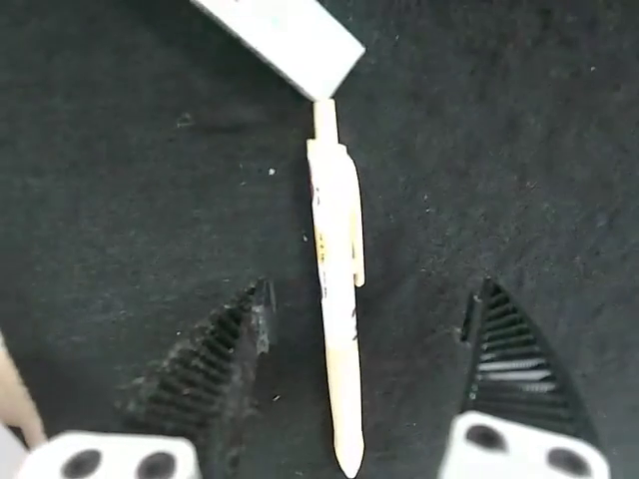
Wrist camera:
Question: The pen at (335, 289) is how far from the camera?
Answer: 136 mm

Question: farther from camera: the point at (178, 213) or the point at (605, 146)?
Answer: The point at (605, 146)

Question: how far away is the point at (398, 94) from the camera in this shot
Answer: 130 mm

